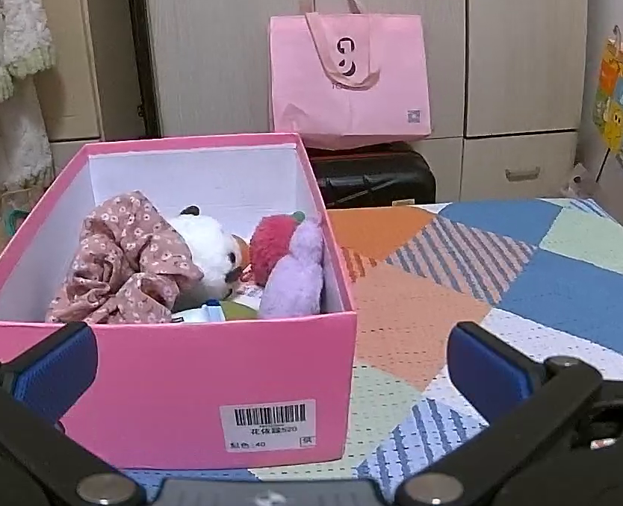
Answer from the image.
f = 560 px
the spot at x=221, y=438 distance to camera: 28.9 cm
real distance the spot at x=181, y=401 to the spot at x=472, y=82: 114.4 cm
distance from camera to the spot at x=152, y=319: 33.0 cm
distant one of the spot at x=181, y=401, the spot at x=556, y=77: the spot at x=556, y=77
